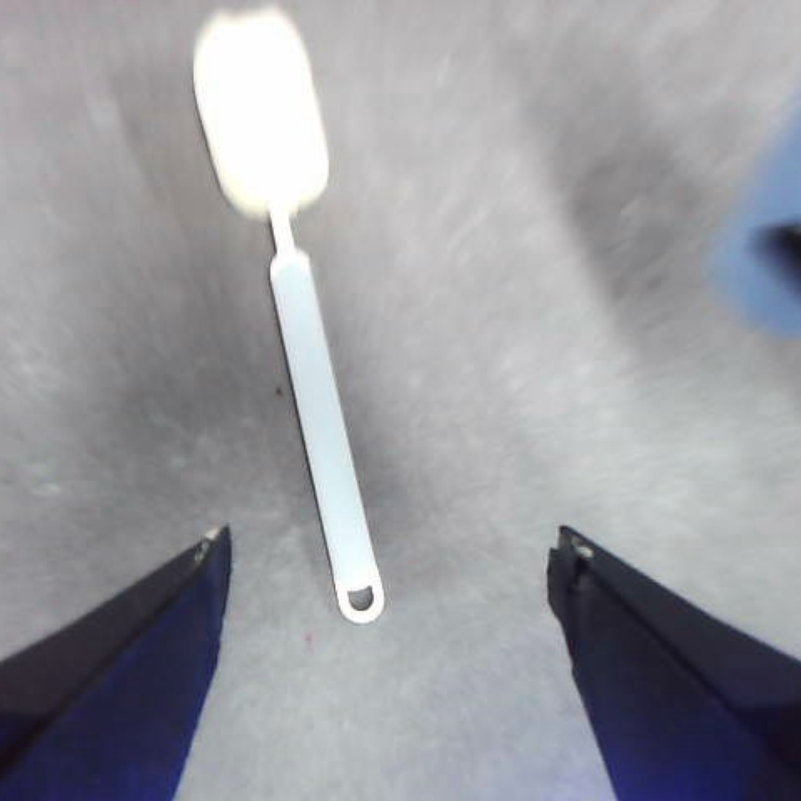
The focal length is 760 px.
Would you need to slide right to line up with the cup brush at x=317, y=419?
[a] Yes [b] No
[b]
if the hand moves 30 centimetres straight ahead, does it still fall short of the cup brush at x=317, y=419
[a] No [b] Yes
[a]
